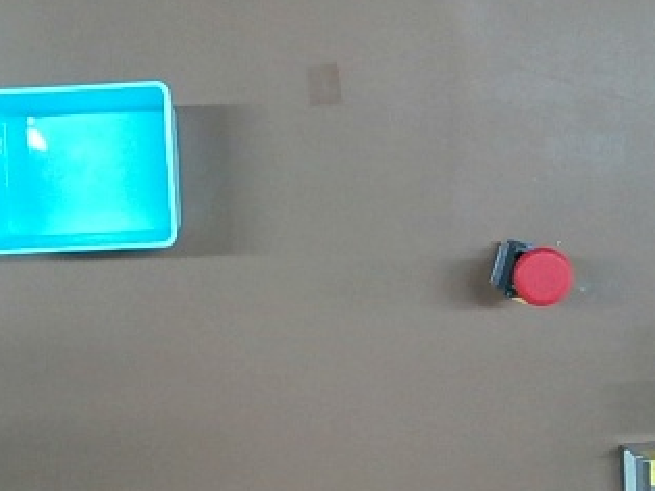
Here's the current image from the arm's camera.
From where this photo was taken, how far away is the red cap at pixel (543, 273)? Depth: 52.4 cm.
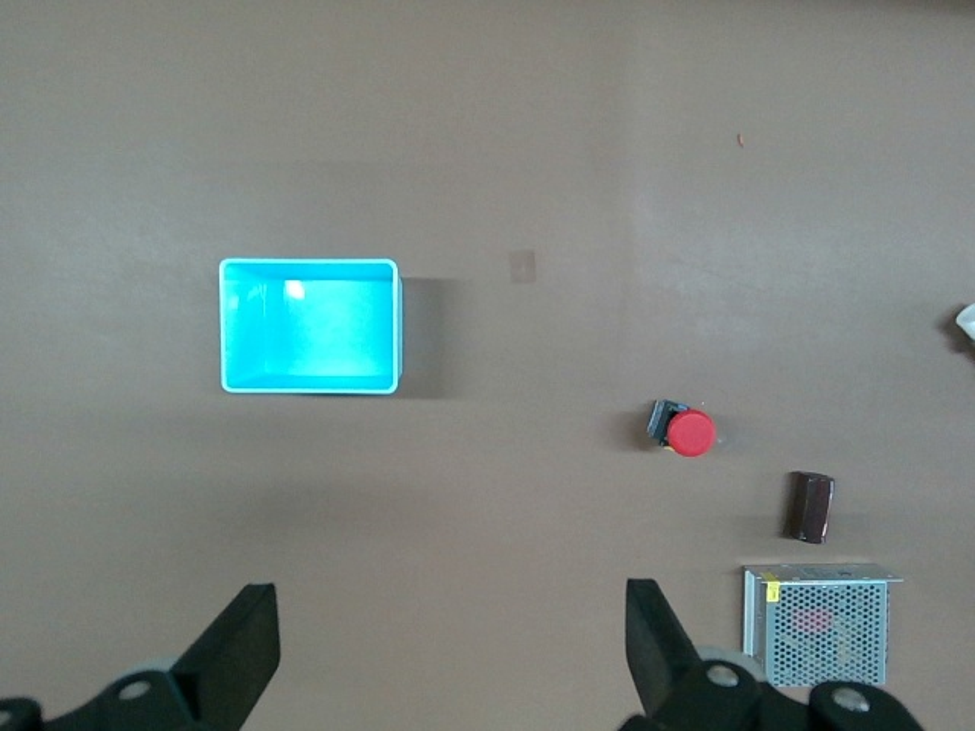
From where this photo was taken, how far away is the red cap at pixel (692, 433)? Depth: 47.3 cm.
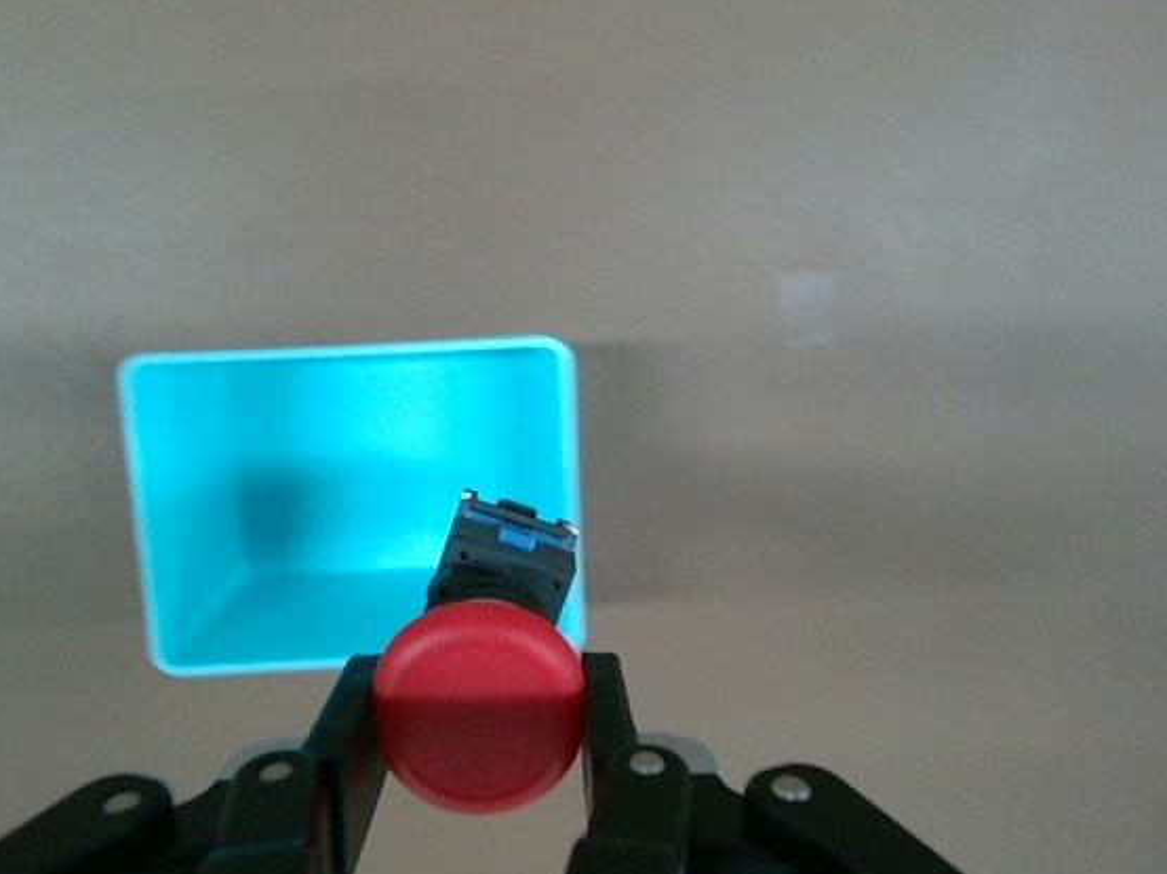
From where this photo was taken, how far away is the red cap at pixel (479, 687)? Depth: 13.8 cm.
